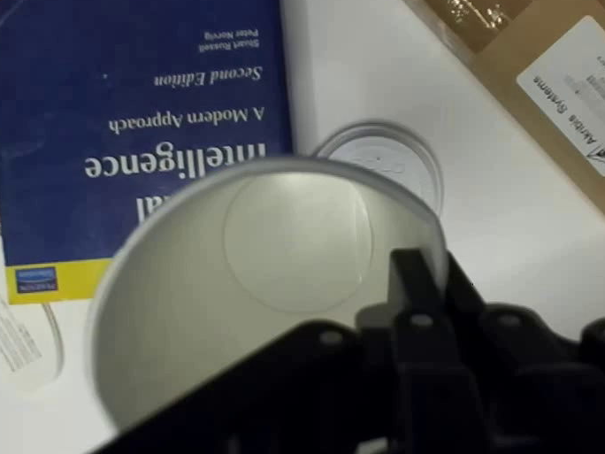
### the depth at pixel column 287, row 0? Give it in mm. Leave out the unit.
412

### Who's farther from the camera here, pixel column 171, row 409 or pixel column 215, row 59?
pixel column 215, row 59

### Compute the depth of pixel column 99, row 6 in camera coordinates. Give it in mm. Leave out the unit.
379

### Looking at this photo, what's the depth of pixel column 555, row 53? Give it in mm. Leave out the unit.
358

